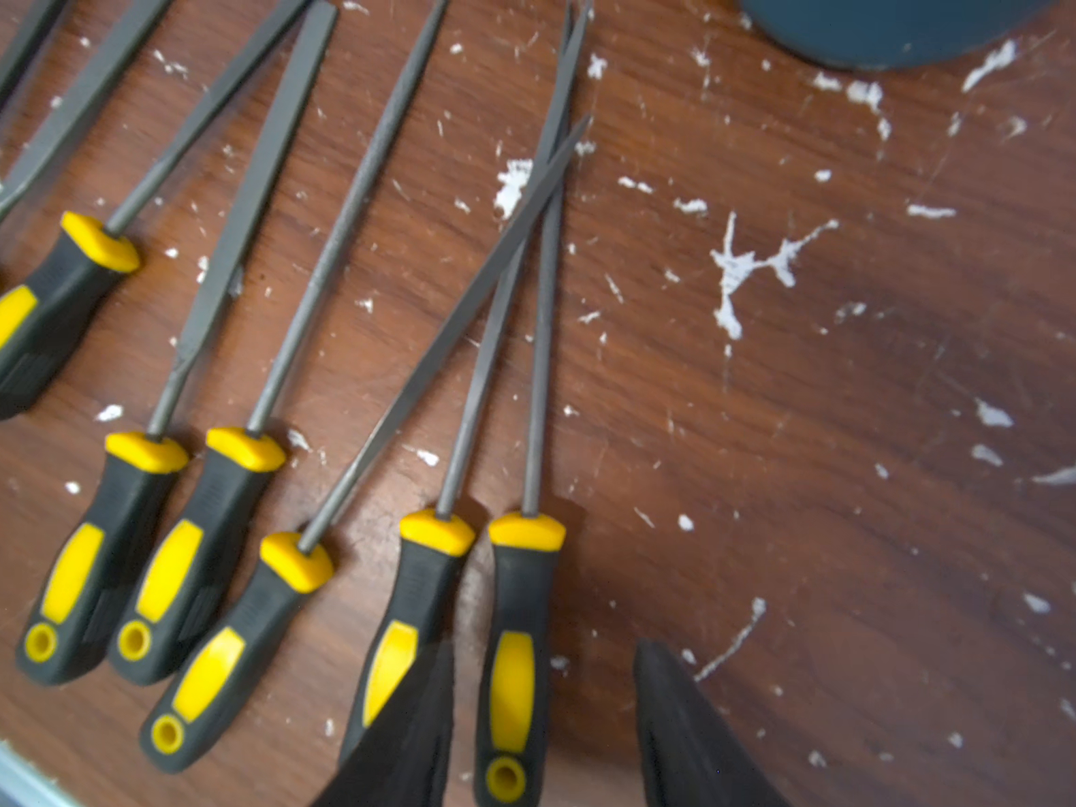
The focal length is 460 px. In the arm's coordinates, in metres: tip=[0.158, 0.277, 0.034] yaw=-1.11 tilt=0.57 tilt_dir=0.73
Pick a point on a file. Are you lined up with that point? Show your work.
File: pixel (515, 636)
Where the gripper would land: (542, 663)
Offset right in the picture ≈ -0.006 m
Offset up in the picture ≈ 0.005 m
Picture right, in the arm's axes = (cos(yaw), sin(yaw)) = (cos(-1.11), sin(-1.11)) = (0.445, -0.896)
Picture up, in the arm's axes = (-sin(yaw), cos(yaw)) = (0.896, 0.445)
Move = offset right · picture right + offset up · picture up = -0.006 · (0.445, -0.896) + 0.005 · (0.896, 0.445) = (0.002, 0.008) m
New position = tip + move = (0.158, 0.277) + (0.002, 0.008) = (0.160, 0.285) m
Distance to move = √(0.002² + 0.008²) = 0.008 m
Lined up (within 0.02 m)? 0.008 < 0.02, so yes
